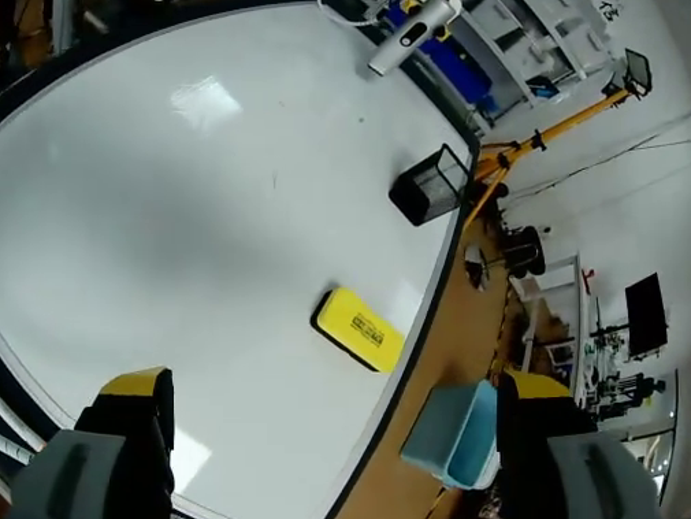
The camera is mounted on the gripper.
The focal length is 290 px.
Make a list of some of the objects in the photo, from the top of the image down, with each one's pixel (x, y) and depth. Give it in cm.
- black mesh pen holder: [434, 186]; 37.2 cm
- yellow whiteboard eraser: [340, 315]; 28.7 cm
- blue plastic bin: [452, 438]; 101.7 cm

